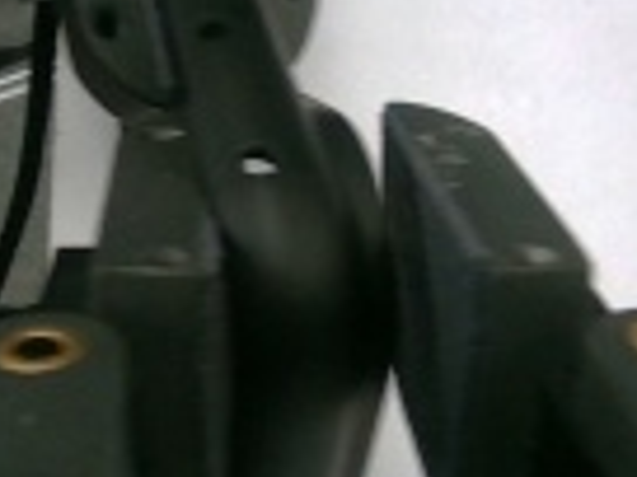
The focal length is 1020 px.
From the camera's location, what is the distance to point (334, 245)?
88mm

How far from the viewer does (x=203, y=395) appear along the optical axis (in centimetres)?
7.5

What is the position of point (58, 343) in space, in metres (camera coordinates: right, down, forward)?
(-0.019, 0.008, 0.072)

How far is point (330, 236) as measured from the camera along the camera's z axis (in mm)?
88

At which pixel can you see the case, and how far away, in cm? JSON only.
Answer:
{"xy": [264, 194], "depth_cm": 9.0}

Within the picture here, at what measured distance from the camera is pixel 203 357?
7.5 centimetres

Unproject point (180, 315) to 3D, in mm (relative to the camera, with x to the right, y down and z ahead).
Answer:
(-10, 6, 74)

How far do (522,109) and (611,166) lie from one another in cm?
3.3

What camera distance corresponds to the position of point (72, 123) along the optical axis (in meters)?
0.360

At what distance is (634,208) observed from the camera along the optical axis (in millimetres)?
273

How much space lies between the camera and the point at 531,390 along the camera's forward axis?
77mm

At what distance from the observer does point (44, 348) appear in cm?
7.2
